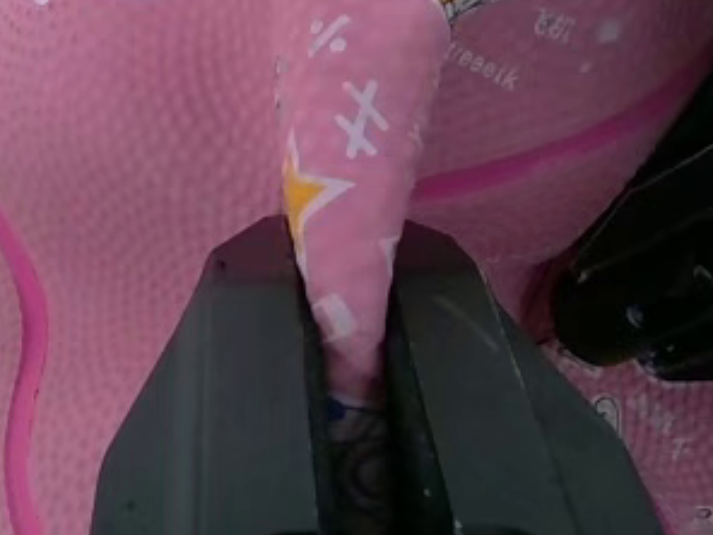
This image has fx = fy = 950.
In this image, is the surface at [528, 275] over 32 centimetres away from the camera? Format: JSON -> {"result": false}
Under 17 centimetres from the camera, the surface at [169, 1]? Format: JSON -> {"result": true}
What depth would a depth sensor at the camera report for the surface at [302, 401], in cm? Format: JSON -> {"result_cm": 6.5}
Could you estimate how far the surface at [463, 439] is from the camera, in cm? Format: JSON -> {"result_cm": 6.6}
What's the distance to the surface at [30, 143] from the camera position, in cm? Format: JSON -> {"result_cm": 11.6}
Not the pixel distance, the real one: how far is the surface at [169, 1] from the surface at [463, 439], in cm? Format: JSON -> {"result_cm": 6.3}
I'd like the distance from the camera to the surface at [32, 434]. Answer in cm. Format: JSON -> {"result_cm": 12.2}
